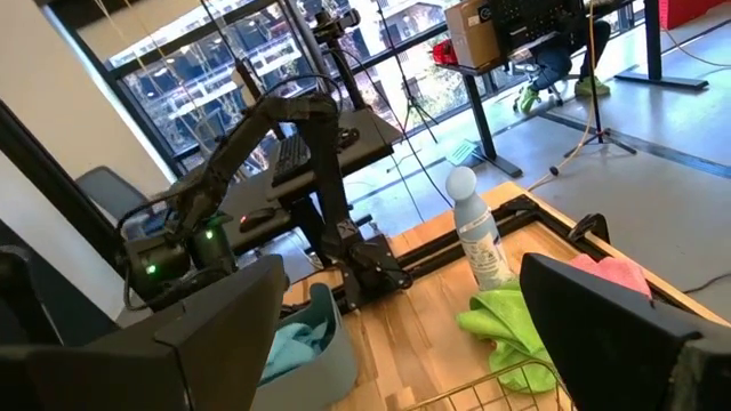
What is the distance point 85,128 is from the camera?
9.936ft

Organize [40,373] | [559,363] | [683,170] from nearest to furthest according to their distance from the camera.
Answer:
[40,373]
[559,363]
[683,170]

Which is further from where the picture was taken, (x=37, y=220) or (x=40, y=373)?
(x=37, y=220)

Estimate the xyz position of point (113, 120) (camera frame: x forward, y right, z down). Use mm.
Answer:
(3144, -2222, -729)

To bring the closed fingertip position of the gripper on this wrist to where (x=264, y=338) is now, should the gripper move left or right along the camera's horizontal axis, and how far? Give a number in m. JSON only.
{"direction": "left", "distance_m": 0.037}

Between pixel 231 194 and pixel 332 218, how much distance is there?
96.6 centimetres

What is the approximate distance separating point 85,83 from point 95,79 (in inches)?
3.62

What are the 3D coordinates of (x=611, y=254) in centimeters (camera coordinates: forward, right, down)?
(60.3, 39.2, 8.0)

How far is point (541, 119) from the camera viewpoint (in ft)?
10.048

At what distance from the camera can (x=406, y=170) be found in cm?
324.5

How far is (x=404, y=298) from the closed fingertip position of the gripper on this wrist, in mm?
651

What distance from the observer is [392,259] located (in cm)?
79.1

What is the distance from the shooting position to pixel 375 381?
60.1 cm

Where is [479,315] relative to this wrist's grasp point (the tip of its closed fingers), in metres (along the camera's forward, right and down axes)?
(0.450, 0.151, 0.148)

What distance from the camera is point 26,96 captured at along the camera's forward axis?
2.800 metres

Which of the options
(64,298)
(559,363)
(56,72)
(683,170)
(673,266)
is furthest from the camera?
(56,72)

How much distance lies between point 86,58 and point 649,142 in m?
4.230

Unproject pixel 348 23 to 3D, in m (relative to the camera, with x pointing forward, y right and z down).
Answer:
(1.271, -0.082, -0.628)

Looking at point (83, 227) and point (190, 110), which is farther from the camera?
point (190, 110)

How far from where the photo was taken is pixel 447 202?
253.0 cm

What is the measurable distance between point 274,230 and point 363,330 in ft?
1.844

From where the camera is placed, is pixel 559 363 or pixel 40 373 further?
pixel 559 363

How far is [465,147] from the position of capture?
310.5cm

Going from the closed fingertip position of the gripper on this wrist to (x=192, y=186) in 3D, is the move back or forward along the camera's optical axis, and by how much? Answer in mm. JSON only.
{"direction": "forward", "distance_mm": 413}

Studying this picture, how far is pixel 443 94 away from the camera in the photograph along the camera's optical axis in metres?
3.701

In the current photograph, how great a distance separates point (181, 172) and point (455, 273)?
353.3cm

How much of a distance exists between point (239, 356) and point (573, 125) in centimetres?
317.0
